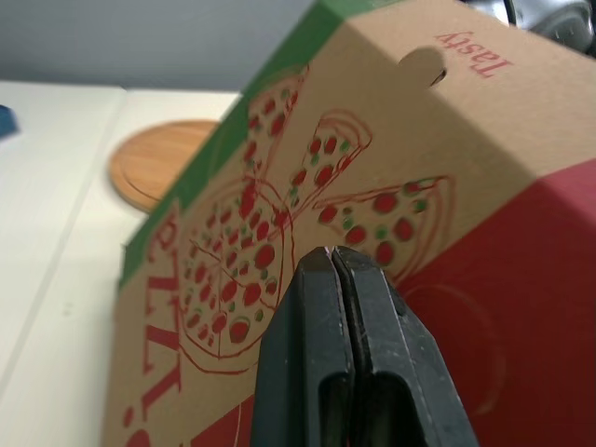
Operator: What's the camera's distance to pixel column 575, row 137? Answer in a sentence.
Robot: The camera is separated from pixel column 575, row 137 by 8.3 centimetres.
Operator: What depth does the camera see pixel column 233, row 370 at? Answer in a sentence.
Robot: Pixel column 233, row 370 is at a depth of 13.8 centimetres.
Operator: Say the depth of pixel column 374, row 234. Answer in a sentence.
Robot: In camera coordinates, pixel column 374, row 234 has a depth of 10.9 centimetres.
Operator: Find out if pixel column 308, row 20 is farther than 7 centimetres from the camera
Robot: Yes
